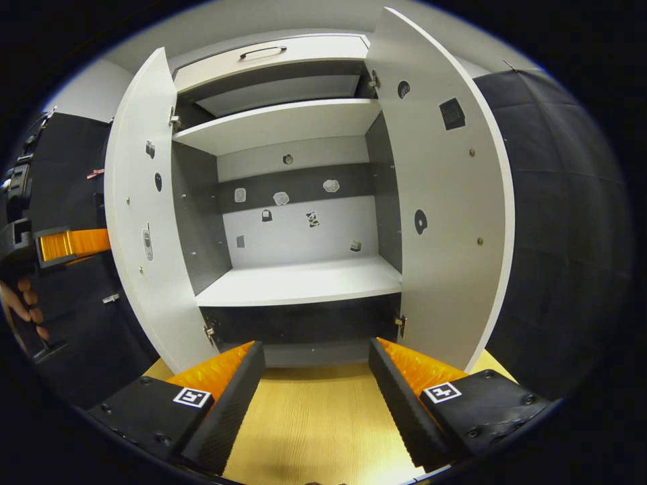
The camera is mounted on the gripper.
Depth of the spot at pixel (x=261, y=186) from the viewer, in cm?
63
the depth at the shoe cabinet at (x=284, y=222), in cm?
65
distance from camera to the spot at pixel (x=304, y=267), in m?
0.61
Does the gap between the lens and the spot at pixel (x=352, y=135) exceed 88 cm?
No.
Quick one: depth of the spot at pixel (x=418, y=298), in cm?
34
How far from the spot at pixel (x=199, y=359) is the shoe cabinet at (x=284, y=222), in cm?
50
